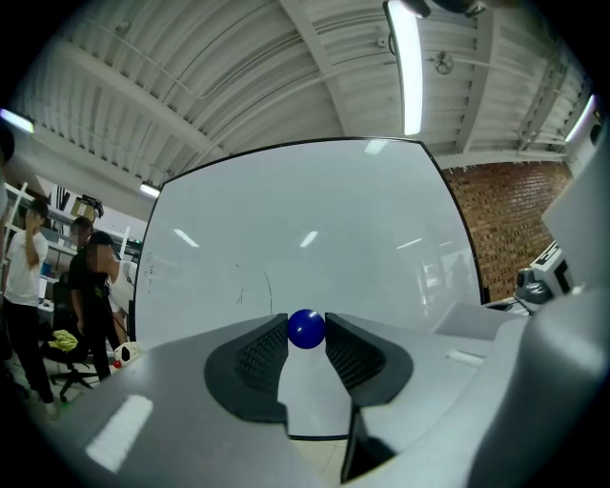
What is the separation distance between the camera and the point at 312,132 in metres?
1.43

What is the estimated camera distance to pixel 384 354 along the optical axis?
0.05 m

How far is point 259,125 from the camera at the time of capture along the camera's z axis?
1.29 metres

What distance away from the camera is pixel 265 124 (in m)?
1.29

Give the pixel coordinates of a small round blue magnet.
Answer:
(306, 328)

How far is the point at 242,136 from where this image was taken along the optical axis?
1.38 metres

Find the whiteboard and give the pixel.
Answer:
(306, 239)

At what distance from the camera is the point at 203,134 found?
121.4cm
